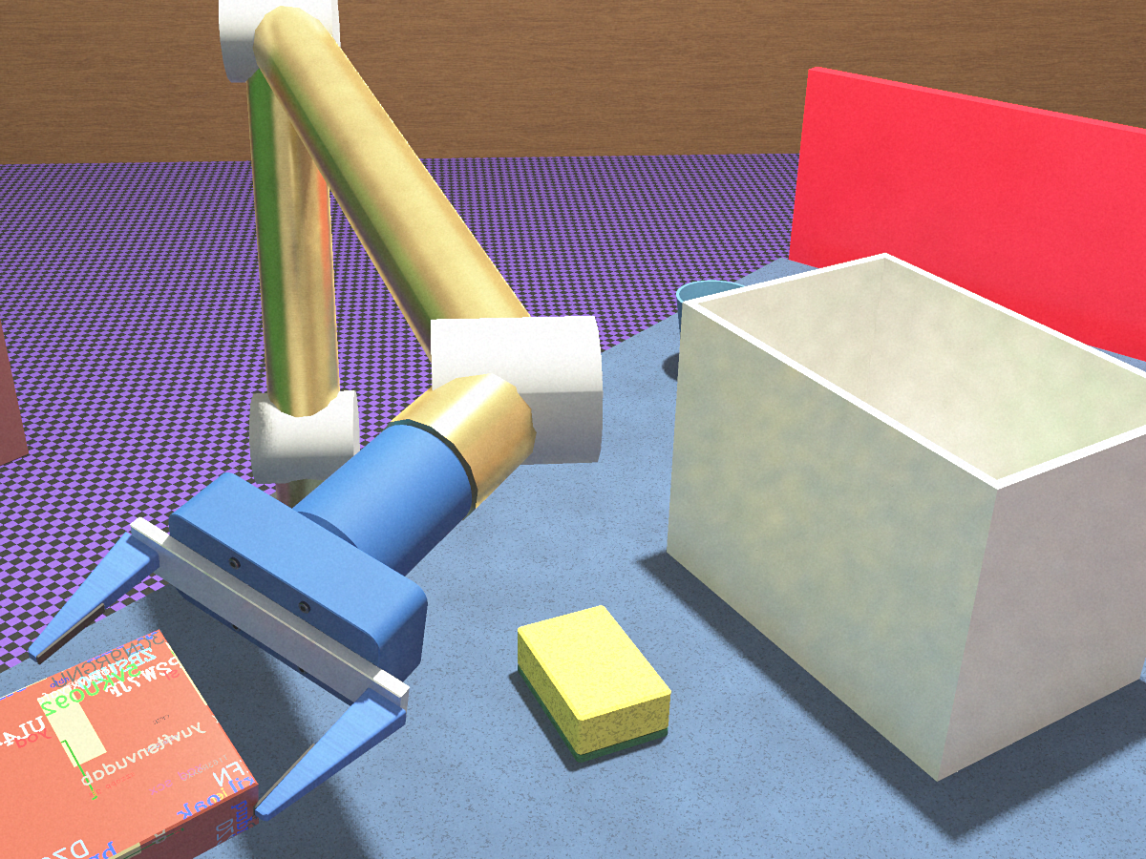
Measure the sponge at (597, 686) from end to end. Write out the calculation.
Real size ≈ 10.6 cm
Opposite edges: (553, 619), (635, 744)
Size in pixels = √((635 − 553)² + (744 − 619)²) = 149 px
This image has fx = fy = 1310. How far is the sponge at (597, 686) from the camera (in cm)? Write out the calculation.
Depth = focal length × real size ÷ size in pixels = 1310 × 10.6 ÷ 149 = 93.2 cm
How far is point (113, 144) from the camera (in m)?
4.036
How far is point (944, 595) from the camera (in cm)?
79.0
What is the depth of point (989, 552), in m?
0.755
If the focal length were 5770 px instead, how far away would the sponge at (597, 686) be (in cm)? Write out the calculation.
Depth = focal length × real size ÷ size in pixels = 5770 × 10.6 ÷ 149 = 410.5 cm
